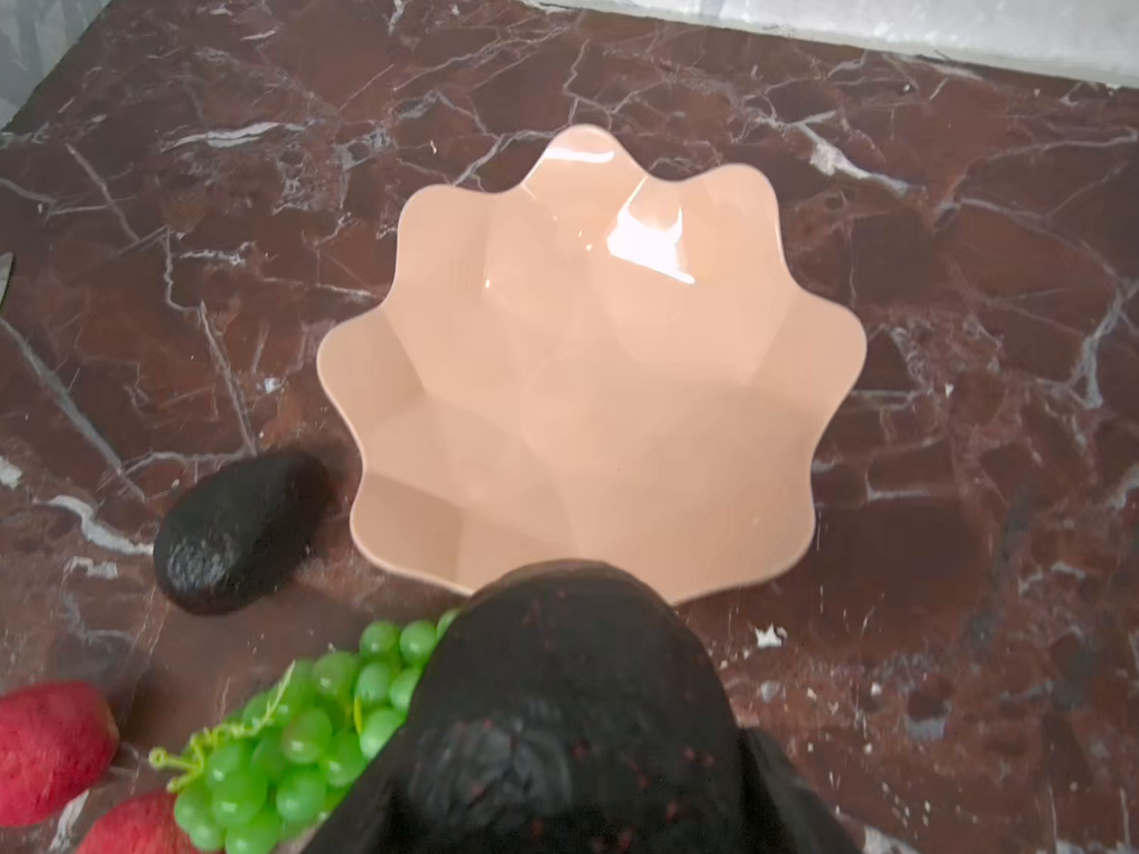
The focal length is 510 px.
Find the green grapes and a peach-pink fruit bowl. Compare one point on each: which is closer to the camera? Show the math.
Green grapes: pixel (289, 748), depth ≈ 20.4 cm
Peach-pink fruit bowl: pixel (574, 375), depth ≈ 30.6 cm
Depths: 20.4 < 30.6
Closer to the camera: green grapes
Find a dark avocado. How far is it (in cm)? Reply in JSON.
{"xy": [567, 708], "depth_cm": 6.9}
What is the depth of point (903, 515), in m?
0.27
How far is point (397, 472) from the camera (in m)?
0.26
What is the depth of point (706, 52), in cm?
38.7
